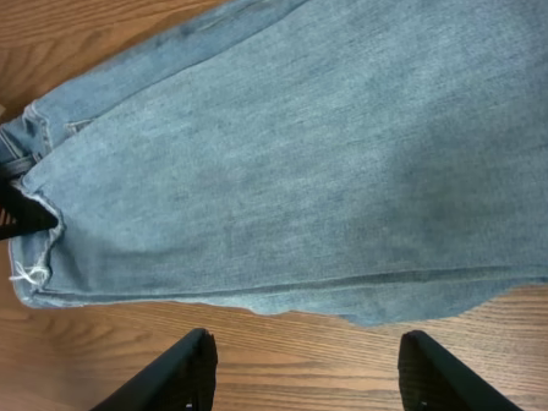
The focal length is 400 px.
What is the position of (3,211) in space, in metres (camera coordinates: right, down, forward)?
(-0.234, 0.005, 0.361)

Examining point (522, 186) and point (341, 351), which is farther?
point (341, 351)

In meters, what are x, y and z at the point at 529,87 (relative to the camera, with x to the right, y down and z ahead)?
(0.142, -0.066, 0.209)

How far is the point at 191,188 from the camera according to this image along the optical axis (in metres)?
0.328

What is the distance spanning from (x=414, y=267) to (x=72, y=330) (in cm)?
39.3

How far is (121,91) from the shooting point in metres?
0.336

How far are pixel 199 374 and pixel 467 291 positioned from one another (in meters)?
0.217

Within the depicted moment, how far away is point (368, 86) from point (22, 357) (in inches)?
21.20

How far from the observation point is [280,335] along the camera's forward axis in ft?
1.104

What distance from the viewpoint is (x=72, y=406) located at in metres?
0.504

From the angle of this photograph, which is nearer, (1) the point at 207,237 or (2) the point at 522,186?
(2) the point at 522,186

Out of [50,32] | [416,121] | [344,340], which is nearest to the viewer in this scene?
[416,121]

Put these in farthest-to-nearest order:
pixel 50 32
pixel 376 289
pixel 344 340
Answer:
pixel 50 32 > pixel 344 340 > pixel 376 289

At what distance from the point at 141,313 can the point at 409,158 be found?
0.303 metres

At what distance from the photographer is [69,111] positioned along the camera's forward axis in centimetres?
36.1

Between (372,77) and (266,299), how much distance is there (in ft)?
0.597

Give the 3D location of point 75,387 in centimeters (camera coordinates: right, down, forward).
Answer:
(-23.6, 21.7, 49.1)

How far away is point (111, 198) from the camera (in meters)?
0.364

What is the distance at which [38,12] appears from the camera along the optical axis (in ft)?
1.203

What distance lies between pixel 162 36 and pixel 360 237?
21.4 centimetres

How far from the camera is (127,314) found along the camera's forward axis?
0.416 metres

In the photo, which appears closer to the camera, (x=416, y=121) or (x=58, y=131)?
(x=416, y=121)

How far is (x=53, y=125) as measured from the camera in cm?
37.3
